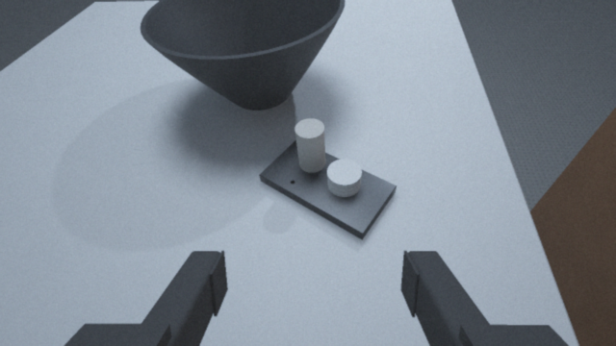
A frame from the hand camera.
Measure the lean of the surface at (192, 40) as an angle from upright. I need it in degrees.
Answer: 32 degrees
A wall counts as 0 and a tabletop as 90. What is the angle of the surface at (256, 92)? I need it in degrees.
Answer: 33 degrees
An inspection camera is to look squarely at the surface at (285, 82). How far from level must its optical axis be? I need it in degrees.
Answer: 33 degrees
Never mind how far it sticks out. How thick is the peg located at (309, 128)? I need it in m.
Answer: 0.023 m
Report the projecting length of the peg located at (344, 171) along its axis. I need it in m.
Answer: 0.015 m
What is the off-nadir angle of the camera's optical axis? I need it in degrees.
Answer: 41 degrees
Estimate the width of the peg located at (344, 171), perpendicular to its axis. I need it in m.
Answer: 0.026 m
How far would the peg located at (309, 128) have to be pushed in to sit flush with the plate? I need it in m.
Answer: 0.039 m
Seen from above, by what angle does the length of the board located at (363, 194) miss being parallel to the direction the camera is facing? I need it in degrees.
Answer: 49 degrees
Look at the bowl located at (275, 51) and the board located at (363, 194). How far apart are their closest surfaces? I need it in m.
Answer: 0.048 m
